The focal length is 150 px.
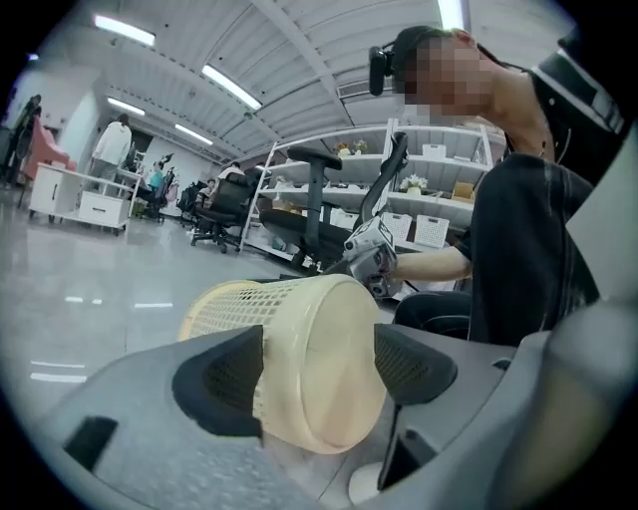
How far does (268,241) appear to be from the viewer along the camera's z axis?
2134 mm

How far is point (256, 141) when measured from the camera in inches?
145.72

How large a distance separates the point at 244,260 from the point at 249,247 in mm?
1062

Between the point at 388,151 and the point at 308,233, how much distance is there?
55.37 inches

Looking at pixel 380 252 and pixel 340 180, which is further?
pixel 340 180

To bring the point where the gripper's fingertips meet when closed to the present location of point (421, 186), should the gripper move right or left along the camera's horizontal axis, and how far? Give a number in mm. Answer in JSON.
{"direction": "right", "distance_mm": 913}

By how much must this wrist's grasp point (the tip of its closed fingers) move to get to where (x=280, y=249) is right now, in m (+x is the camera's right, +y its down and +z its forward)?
(-0.529, -0.089, 1.936)

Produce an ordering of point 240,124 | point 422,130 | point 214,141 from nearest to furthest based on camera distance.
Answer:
point 422,130, point 240,124, point 214,141

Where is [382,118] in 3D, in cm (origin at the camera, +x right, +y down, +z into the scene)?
(99.9, -209.7, 177.5)

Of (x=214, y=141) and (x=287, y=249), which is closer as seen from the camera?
(x=287, y=249)

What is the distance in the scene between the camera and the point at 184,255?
41.42 inches

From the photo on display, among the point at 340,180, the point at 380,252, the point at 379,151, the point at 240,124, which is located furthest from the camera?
the point at 240,124

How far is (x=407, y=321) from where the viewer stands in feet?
0.743

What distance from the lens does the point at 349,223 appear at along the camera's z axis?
140.9 centimetres

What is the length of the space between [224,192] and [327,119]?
2453mm

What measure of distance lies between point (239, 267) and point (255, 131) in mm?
3995

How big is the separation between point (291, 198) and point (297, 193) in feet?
1.051

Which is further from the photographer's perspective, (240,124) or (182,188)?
(182,188)

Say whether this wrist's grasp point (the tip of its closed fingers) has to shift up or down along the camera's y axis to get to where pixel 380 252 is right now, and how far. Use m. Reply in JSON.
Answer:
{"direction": "up", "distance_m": 0.053}

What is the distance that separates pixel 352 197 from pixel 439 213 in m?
0.901

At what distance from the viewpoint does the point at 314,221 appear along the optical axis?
569 mm

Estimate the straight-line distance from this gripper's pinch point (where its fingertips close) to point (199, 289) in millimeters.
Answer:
817

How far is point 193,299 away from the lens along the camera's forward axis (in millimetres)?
534

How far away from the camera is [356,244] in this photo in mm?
307

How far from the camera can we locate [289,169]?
214.3 centimetres

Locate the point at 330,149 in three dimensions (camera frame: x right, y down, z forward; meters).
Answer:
(0.188, -1.577, 2.052)

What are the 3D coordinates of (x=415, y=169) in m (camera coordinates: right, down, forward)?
(1.016, -0.865, 1.302)
